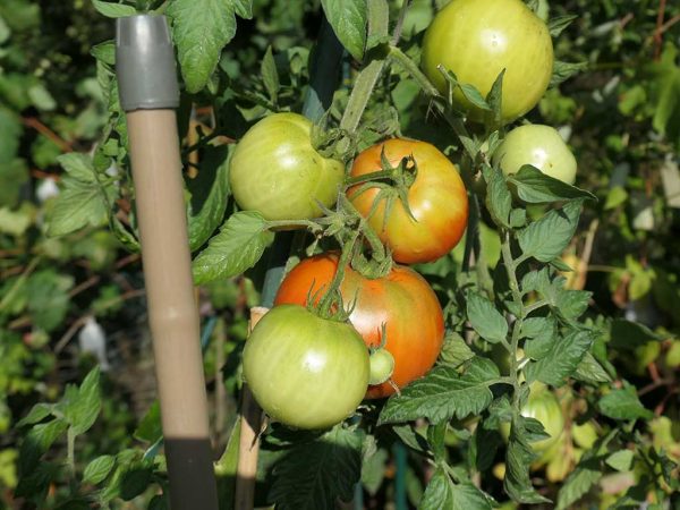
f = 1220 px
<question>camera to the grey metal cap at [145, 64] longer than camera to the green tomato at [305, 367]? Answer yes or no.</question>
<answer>No.</answer>
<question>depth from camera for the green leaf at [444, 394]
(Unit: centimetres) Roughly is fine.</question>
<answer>54 cm.</answer>
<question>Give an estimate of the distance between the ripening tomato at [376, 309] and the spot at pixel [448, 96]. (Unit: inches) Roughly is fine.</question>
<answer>5 in.</answer>
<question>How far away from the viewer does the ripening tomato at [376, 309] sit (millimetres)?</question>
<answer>554 mm.</answer>
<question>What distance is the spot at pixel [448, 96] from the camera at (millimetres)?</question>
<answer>592 mm.</answer>
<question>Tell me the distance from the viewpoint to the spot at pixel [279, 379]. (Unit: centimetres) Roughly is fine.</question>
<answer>51 cm.</answer>
